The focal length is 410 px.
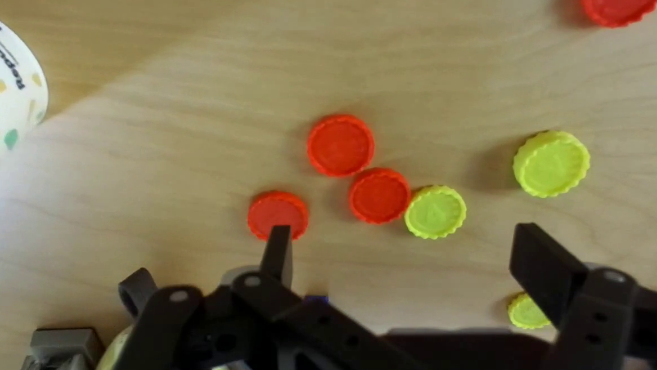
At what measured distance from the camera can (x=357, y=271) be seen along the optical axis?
0.25 metres

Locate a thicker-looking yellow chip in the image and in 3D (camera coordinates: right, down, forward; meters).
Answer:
(552, 165), at (0.107, -0.009, 0.198)

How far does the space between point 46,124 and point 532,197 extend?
244mm

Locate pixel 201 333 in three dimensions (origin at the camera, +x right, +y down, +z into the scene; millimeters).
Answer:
(-33, 38, 105)

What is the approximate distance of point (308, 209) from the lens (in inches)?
8.75

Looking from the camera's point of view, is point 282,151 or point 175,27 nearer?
point 175,27

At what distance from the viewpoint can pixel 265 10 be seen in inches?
6.52

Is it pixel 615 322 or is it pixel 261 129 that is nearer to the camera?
pixel 615 322

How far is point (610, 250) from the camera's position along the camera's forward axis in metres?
0.24

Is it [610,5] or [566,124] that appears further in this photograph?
[566,124]

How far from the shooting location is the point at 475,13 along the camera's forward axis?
0.551 feet

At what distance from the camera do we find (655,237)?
237 mm

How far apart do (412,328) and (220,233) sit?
146 mm

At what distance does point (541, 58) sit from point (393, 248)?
0.12 m

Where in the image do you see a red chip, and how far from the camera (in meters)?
[379,196], 0.211 meters

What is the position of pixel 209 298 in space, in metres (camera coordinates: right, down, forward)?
(-0.033, 0.031, 0.114)

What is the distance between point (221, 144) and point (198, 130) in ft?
0.04

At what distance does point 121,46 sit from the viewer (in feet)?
0.57

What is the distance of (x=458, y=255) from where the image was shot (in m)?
0.24
